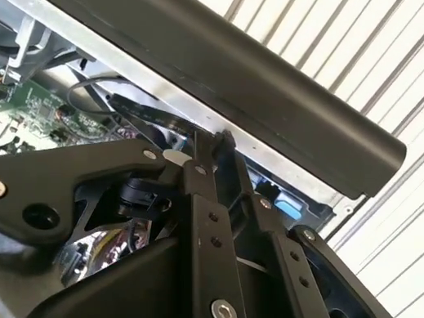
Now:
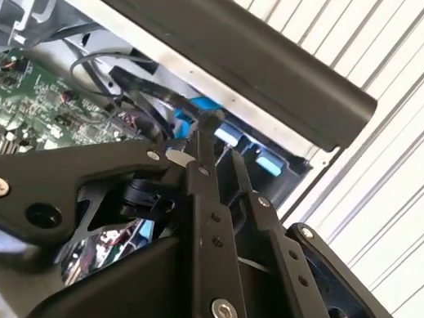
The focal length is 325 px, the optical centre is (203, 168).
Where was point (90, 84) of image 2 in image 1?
[86, 97]
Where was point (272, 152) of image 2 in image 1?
[291, 194]
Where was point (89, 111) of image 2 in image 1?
[86, 126]
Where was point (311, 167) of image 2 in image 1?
[335, 214]
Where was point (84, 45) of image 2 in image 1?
[82, 69]
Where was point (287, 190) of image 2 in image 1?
hidden
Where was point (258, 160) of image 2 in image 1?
[277, 204]
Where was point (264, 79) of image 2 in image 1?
[288, 127]
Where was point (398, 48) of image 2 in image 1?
[410, 61]
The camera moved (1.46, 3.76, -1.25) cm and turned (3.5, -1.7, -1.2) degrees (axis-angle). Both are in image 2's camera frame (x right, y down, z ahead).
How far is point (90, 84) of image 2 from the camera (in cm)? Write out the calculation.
Same point in image 1: (86, 97)
Lens distortion: small
Corrected for the turn = (86, 97) rotated by (-3.5, 1.7, 1.2) degrees = (99, 116)
Shift in y = 116 − 84 = 32 px
Pixels from centre = 116 − 168 = -52 px
Depth = (focal length × move down − pixels from centre × move ahead) ÷ shift = (325 × 3.76 − (-52) × (-1.25)) ÷ 32 = (1222 − 65) ÷ 32 = 1157 ÷ 32 = 36.2 cm
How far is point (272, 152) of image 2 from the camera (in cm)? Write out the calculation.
Same point in image 1: (291, 194)
Lens distortion: small
Corrected for the turn = (291, 194) rotated by (-3.5, 1.7, 1.2) degrees = (301, 216)
Shift in y = 216 − 152 = 64 px
Pixels from centre = 216 − 168 = 48 px
Depth = (focal length × move down − pixels from centre × move ahead) ÷ shift = (325 × 3.76 − 48 × (-1.25)) ÷ 64 = (1222 − (-60)) ÷ 64 = 1282 ÷ 64 = 20.0 cm
